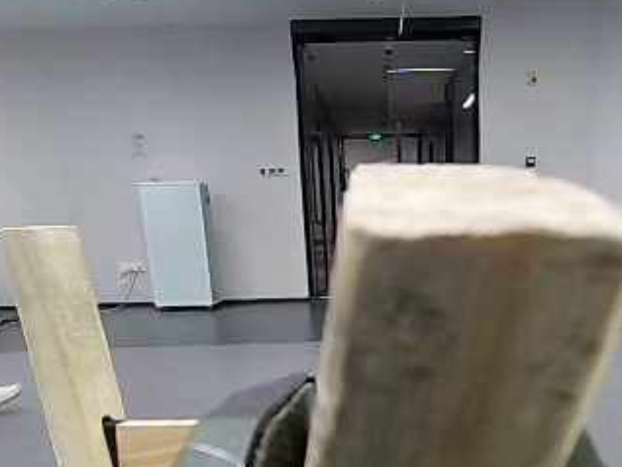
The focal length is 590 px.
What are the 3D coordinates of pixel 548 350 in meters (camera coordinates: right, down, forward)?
(0.023, 0.011, 0.055)

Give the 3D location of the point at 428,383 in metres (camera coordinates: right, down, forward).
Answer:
(0.011, 0.014, 0.056)

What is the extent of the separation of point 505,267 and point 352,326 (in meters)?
0.015

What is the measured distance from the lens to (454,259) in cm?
5.4

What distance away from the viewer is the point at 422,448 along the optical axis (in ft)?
0.186

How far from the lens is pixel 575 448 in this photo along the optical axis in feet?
0.218

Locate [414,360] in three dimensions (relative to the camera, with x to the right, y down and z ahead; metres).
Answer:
(0.010, 0.012, 0.056)

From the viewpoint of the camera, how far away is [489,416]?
5.6cm

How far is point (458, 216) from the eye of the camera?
5.6cm

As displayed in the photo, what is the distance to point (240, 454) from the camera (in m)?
0.069

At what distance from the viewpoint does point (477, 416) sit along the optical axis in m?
0.056

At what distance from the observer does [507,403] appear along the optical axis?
0.184 feet

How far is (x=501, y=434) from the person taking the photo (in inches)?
2.22
